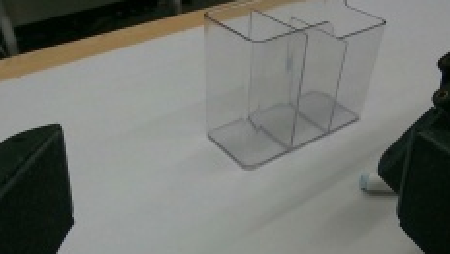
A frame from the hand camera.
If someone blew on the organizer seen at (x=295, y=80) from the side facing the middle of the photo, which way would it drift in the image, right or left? right
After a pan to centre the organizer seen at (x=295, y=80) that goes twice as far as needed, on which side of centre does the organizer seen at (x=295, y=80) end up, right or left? left
